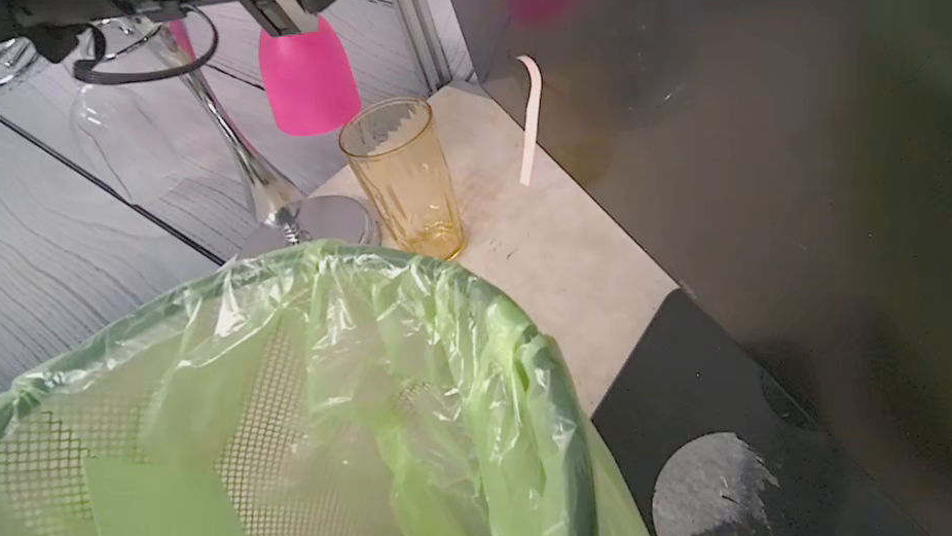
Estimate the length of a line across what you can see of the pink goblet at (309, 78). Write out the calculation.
Actual span ≈ 7.5 cm
Edge pixels: (266, 92), (350, 66)
Span in pixels = √((350 − 266)² + (92 − 66)²) = 88 px
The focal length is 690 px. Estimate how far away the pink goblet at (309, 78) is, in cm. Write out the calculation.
Depth = focal length × actual span / span in pixels = 690 × 7.5 / 88 = 58.8 cm
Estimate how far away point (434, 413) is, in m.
0.293
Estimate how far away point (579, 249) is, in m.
0.606
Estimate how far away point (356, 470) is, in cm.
31.9
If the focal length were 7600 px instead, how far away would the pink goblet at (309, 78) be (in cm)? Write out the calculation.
Depth = focal length × actual span / span in pixels = 7600 × 7.5 / 88 = 647.7 cm
